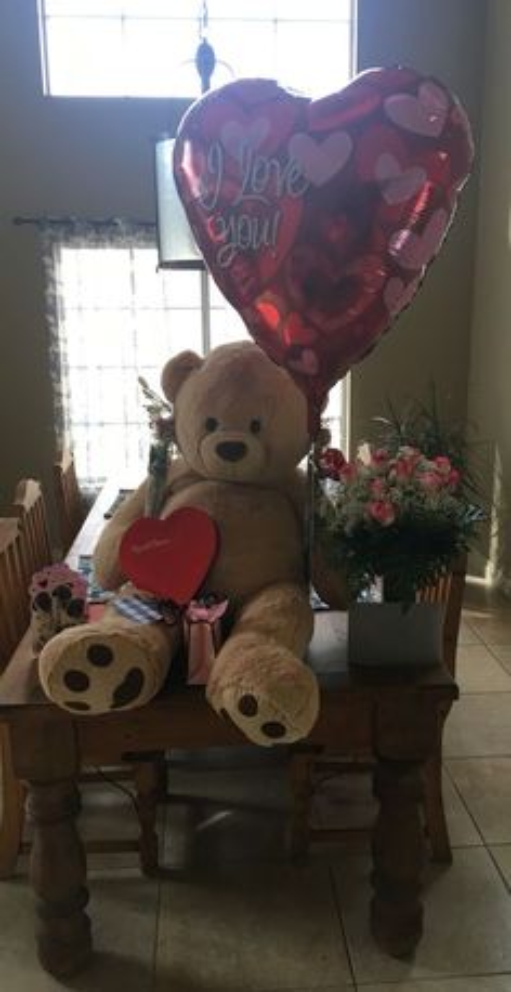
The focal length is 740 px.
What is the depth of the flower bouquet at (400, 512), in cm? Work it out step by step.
Endpoints: (315, 518), (484, 518)
Actual size: about 28.7 cm
Apparent size = 484 - 315 = 169 px
Distance from the camera = focal length * actual size / apparent size = 740 * 28.7 / 169 = 125.7 cm
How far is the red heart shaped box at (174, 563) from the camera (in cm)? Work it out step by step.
Endpoints: (182, 507), (182, 606)
Actual size: about 18.4 cm
Apparent size = 606 - 507 = 99 px
Distance from the camera = focal length * actual size / apparent size = 740 * 18.4 / 99 = 137.5 cm
